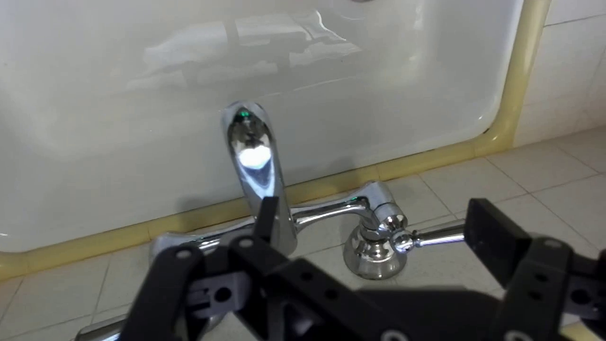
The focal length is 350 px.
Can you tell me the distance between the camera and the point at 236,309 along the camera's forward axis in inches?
4.57

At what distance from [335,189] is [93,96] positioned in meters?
0.383

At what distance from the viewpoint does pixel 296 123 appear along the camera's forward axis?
1.860 feet

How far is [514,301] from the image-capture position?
0.081 metres

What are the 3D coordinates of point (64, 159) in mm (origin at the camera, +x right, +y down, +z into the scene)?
(-372, -19, 536)

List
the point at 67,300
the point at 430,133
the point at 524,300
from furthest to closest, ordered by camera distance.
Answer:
the point at 430,133 > the point at 67,300 > the point at 524,300

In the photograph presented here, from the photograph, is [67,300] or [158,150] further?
[158,150]

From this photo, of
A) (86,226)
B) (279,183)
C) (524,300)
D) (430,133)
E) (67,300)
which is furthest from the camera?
(430,133)

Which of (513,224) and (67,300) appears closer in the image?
(513,224)

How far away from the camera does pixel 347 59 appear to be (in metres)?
0.577

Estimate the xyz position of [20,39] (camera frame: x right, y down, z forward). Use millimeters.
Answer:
(-376, -175, 458)

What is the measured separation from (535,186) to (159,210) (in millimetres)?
508

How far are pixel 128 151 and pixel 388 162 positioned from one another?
40.5 cm

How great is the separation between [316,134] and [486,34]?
277mm

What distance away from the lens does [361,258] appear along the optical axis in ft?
1.254

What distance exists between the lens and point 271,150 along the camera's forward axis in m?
0.203

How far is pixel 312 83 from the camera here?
1.920 ft

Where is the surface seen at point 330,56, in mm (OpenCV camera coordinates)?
(40, -189, 568)

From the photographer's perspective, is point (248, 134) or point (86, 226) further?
point (86, 226)

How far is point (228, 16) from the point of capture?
0.502 m

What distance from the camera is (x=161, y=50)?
0.505 meters

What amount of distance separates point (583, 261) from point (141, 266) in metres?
0.448

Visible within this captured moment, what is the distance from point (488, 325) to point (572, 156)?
0.551 metres
